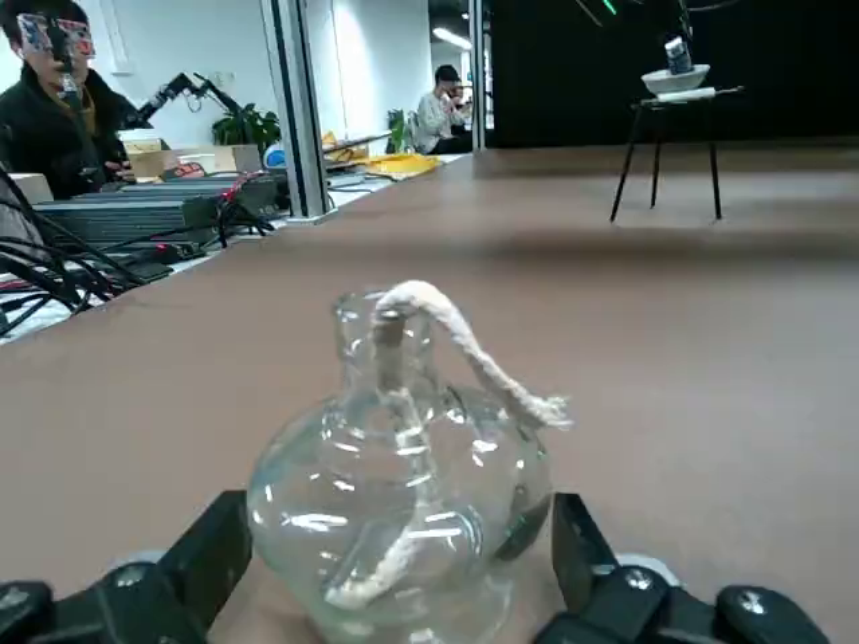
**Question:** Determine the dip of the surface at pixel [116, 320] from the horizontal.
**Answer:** 0 degrees

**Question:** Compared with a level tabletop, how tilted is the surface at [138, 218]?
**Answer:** 84 degrees

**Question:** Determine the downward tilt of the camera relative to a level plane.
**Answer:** 22 degrees

